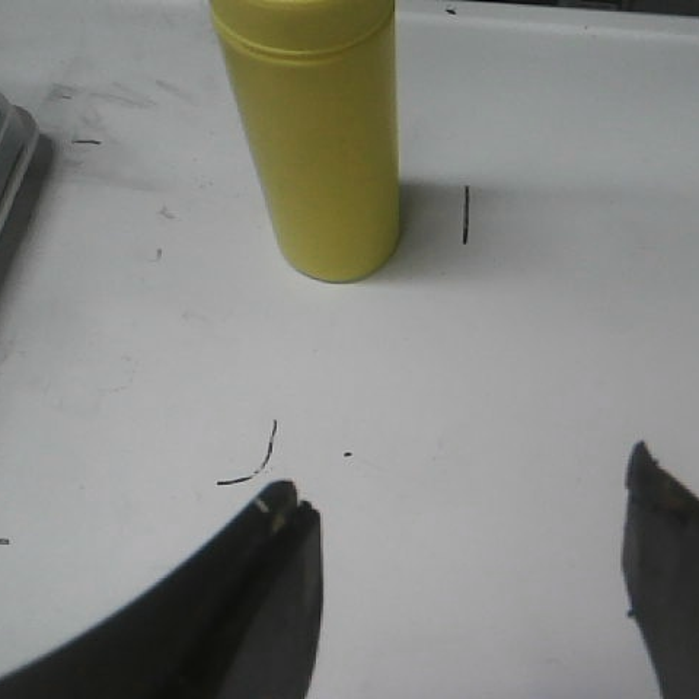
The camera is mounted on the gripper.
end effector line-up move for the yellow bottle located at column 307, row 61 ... left 52 millimetres, up 71 millimetres
